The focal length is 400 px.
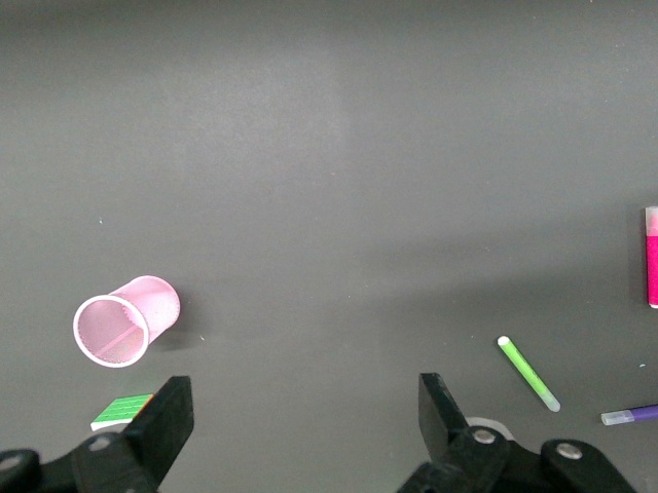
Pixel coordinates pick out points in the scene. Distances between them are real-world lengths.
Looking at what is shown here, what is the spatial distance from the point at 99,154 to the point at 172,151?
98 millimetres

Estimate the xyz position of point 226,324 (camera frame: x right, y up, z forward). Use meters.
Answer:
(-0.147, -0.102, 0.554)

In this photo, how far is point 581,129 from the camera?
1.550 feet

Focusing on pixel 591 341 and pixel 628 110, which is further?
pixel 591 341

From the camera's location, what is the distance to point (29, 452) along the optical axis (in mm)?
102

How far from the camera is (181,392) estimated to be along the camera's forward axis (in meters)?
0.14

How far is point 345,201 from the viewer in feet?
1.67

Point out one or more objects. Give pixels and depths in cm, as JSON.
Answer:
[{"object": "pink cup", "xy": [124, 320], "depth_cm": 53.5}]

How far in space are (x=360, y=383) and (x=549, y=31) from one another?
0.50 metres

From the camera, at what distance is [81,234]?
0.54m

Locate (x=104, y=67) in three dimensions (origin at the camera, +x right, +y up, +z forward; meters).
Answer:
(-0.282, 0.227, 0.488)

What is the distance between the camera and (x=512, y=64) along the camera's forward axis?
461 millimetres

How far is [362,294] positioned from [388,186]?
14.6 centimetres

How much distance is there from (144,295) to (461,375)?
43.2 cm

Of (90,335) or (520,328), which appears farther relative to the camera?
(520,328)

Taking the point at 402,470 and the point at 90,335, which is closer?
the point at 90,335

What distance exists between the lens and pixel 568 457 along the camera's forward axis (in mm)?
94

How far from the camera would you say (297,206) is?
51.3cm
